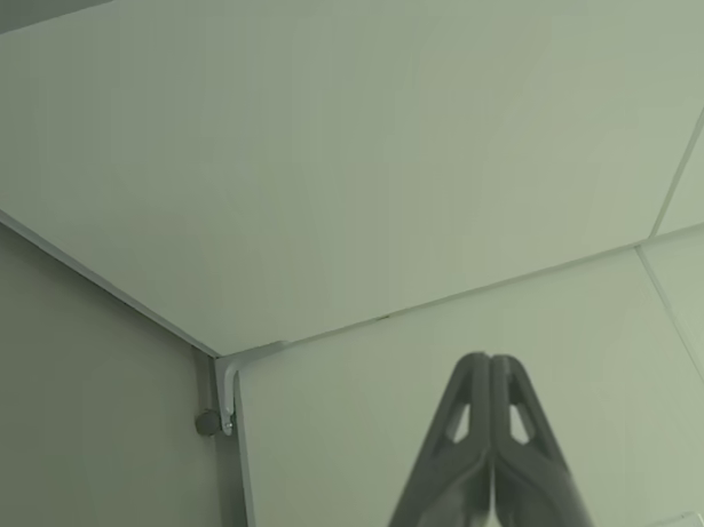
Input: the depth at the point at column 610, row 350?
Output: I'd estimate 96.3 cm.
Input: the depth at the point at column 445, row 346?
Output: I'd estimate 105.4 cm.
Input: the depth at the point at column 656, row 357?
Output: I'd estimate 93.3 cm.
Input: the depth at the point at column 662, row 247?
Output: I'd estimate 102.8 cm.
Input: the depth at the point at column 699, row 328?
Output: I'd estimate 93.3 cm.
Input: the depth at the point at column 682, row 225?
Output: I'd estimate 100.1 cm.
